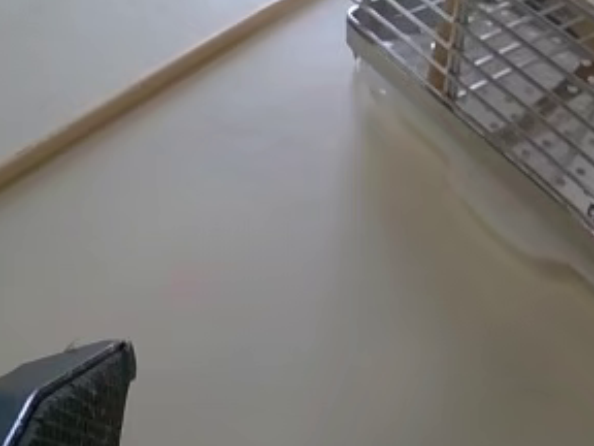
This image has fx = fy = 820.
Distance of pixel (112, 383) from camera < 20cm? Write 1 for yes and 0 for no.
1
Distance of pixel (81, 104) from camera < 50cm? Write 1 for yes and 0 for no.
1
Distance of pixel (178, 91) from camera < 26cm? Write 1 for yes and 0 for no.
0
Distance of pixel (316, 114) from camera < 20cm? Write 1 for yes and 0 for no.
0
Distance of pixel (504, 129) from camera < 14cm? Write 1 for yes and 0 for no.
0
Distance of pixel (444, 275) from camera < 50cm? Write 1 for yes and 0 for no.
1
